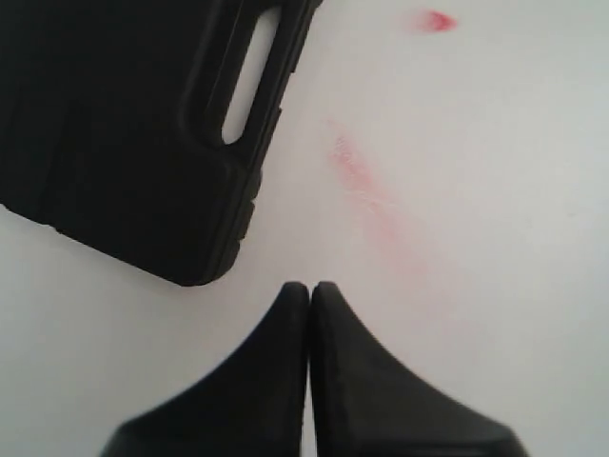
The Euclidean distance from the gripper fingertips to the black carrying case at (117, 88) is 21.8 cm.
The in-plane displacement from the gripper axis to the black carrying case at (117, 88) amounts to 10.8 cm left and 4.4 cm up.
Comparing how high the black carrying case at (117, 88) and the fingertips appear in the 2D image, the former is higher.
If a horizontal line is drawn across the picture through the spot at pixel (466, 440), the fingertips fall above it.
